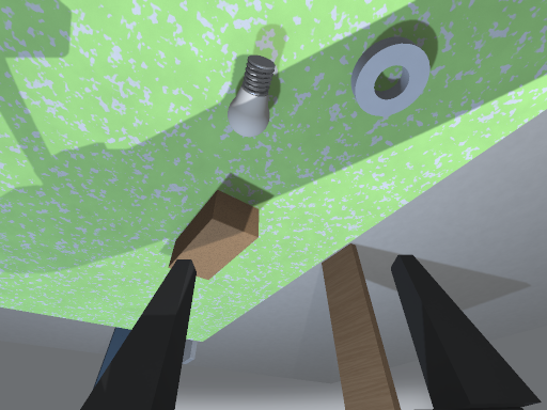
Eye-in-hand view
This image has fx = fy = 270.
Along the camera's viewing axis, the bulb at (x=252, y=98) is 25 centimetres out.
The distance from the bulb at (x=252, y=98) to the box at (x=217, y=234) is 19 centimetres.
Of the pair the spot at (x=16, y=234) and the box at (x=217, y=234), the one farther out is the spot at (x=16, y=234).
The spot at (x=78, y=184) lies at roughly 37 centimetres from the camera.
